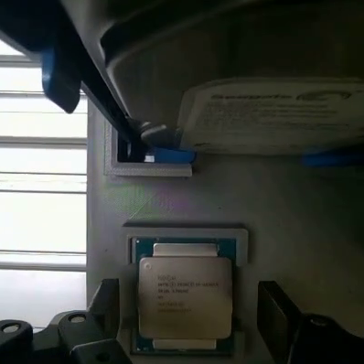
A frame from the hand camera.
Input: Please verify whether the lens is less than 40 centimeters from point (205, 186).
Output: Yep.
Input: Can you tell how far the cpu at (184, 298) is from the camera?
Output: Roughly 15.8 centimeters.
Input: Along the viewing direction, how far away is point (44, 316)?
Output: Roughly 17.7 centimeters.
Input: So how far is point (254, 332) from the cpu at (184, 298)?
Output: Roughly 4.4 centimeters.
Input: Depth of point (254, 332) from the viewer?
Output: Roughly 17.5 centimeters.
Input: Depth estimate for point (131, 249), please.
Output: Roughly 16.2 centimeters.
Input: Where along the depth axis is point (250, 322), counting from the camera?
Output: Roughly 17.5 centimeters.
